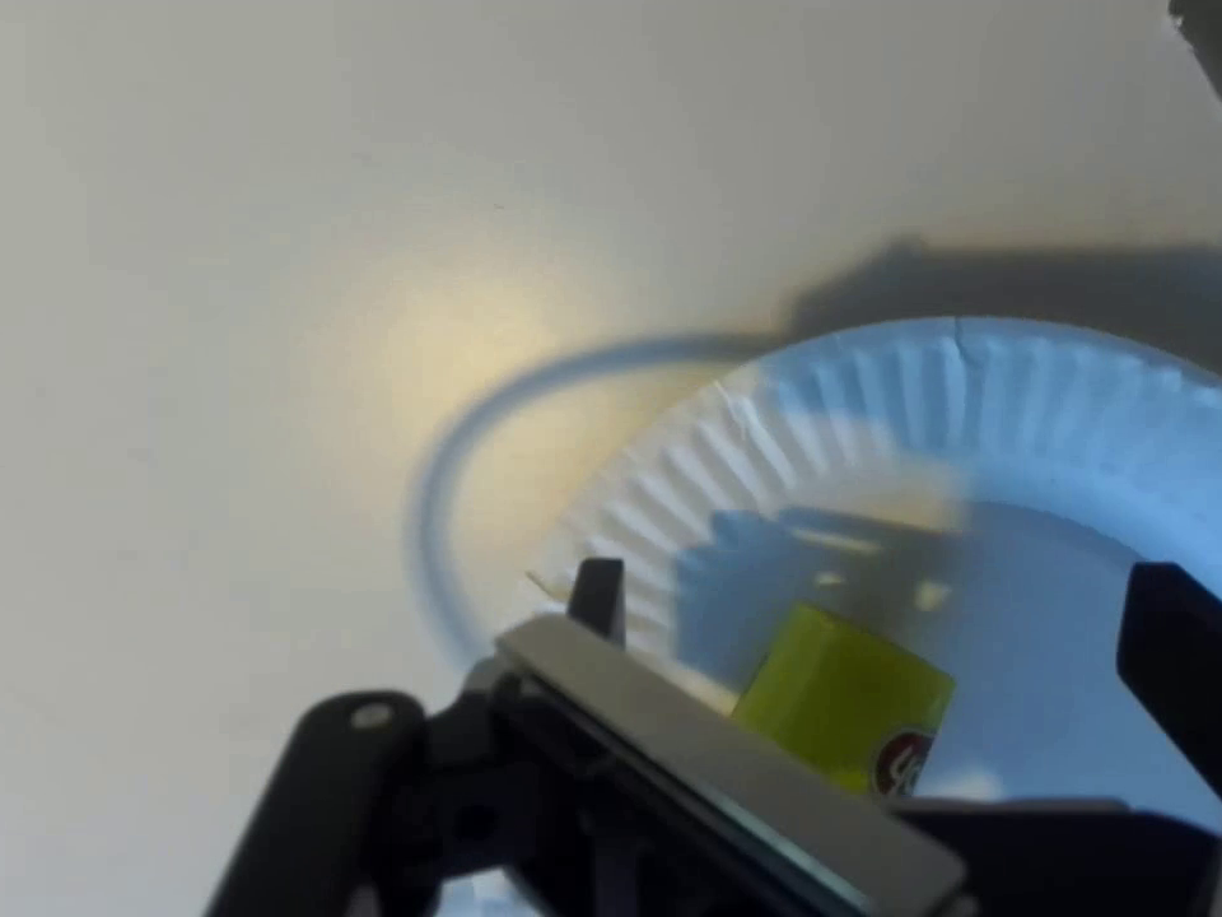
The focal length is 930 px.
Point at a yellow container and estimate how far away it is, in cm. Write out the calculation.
Pixel: (847, 698)
Endpoints: (767, 656), (928, 749)
Size in pixels = sqrt((928 - 767)**2 + (749 - 656)**2) = 186 px
Real size ~ 3.6 cm
Depth = focal length * real size / size in pixels = 930 * 3.6 / 186 = 18.0 cm
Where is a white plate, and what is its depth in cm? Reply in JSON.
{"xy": [927, 475], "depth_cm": 21.0}
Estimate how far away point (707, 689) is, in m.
0.216
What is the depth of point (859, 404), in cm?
20.3
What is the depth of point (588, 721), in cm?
10.2
